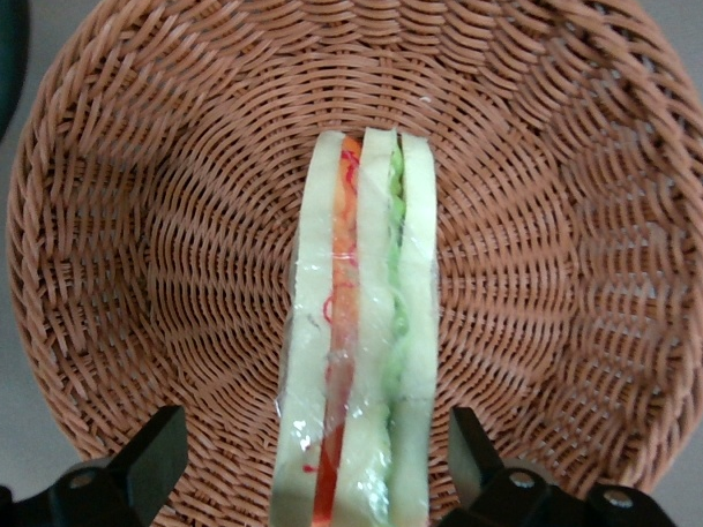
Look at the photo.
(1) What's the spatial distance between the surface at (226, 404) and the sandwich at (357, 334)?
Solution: 5.3 inches.
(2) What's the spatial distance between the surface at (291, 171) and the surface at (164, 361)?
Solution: 4.9 inches.
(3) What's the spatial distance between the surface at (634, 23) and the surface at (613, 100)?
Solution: 1.0 inches.
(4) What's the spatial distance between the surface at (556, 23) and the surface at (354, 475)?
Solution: 6.4 inches.
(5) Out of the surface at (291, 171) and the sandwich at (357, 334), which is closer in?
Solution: The sandwich at (357, 334).
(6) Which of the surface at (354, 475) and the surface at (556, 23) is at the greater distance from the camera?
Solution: The surface at (556, 23).
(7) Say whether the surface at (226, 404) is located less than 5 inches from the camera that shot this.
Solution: No.
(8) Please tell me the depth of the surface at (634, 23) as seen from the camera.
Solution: 5.8 inches.
